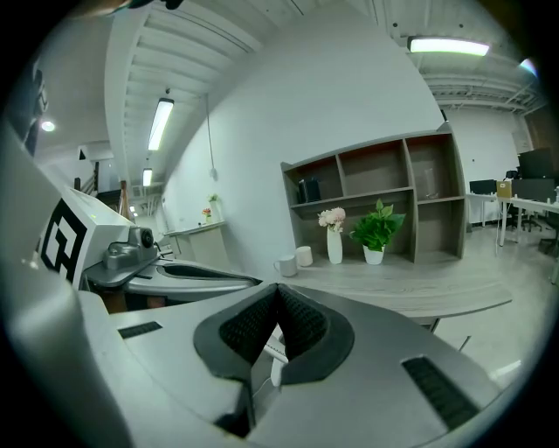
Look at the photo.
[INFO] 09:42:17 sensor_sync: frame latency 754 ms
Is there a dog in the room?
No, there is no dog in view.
Compare the depth of the spot at (218, 220) and the shelf at (375, 187). Which is farther?
the spot at (218, 220)
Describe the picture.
A wide-angle view past a gripper's jaws shows a white-walled room with a desk that holds mugs, a vase of flowers, a green plant and a shelving unit.
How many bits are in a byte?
Eight bits.
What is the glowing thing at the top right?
A ceiling light.
Estimate the camera's range to the spot at (296, 201). Use centimetres.
about 82.7cm
how far between the spot at (317, 217) and the shelf at (375, 187)
Use centimetres.
about 37.9cm
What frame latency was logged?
The logged frame latency was 754 ms.
How much more depth does the spot at (201, 212) have than the spot at (303, 122), in centimetres?
about 106.7cm
